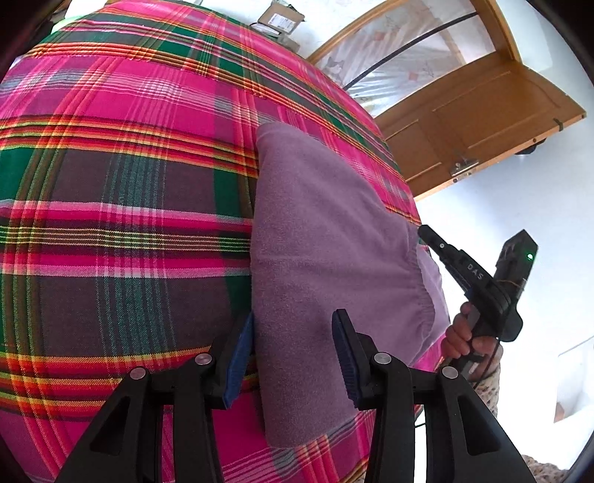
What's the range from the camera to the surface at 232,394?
approx. 6.8 centimetres

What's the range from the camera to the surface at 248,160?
approx. 17.0 centimetres

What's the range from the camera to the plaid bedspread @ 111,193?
approx. 9.1 centimetres

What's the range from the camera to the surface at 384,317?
approx. 16.6 centimetres

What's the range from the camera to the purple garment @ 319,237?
approx. 13.4 centimetres

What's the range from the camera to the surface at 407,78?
approx. 125.2 centimetres

